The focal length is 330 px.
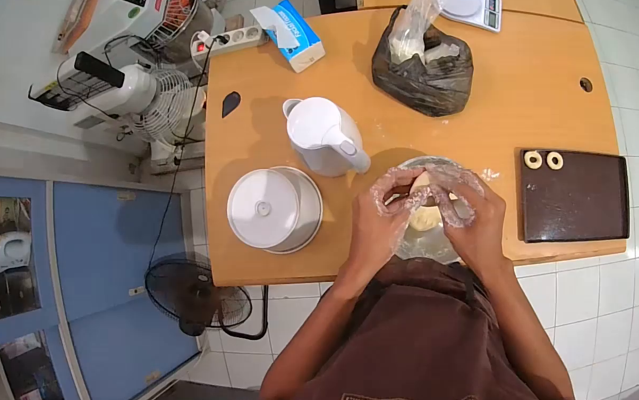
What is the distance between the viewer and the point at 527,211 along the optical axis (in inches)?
27.22

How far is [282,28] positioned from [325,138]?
0.365 m

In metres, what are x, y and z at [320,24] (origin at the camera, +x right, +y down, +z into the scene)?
(-0.015, -0.515, 0.864)

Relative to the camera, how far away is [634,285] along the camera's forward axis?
1.121 m

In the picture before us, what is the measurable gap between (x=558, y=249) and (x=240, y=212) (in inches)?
30.76

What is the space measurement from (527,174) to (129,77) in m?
1.283

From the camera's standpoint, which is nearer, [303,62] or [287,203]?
[287,203]

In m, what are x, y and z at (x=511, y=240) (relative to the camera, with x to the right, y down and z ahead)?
(0.471, 0.092, 0.701)

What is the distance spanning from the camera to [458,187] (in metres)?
0.361

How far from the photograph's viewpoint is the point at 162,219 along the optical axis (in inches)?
47.50

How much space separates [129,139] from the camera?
1580mm

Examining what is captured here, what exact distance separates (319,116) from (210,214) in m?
0.436

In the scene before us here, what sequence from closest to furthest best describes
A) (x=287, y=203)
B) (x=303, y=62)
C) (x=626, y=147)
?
(x=287, y=203), (x=303, y=62), (x=626, y=147)

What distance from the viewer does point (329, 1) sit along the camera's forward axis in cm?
127.3

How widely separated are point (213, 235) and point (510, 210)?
30.44 inches

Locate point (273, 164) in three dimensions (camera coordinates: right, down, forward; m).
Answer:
(-0.117, -0.091, 0.824)

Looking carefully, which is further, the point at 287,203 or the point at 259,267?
the point at 259,267

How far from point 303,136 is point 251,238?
0.247 metres

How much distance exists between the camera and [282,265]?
0.815 metres

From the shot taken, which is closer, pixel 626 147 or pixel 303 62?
pixel 303 62

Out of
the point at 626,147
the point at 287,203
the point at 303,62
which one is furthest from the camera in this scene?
the point at 626,147

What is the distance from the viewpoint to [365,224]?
0.384m

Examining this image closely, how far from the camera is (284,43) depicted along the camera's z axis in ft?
2.415
